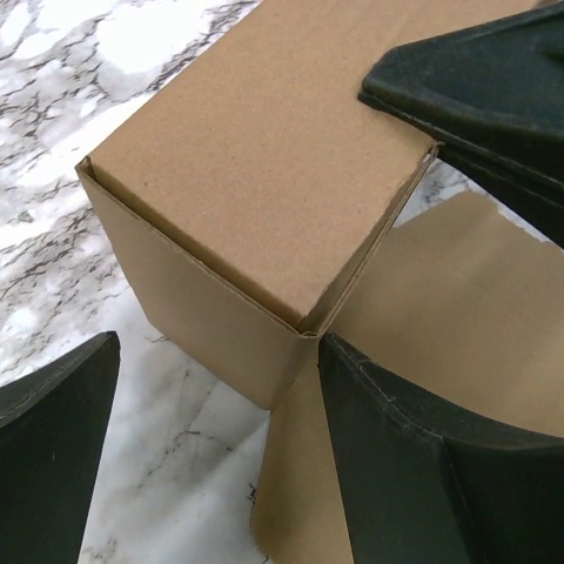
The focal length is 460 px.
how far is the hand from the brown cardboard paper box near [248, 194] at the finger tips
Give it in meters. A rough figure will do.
About 0.06m.
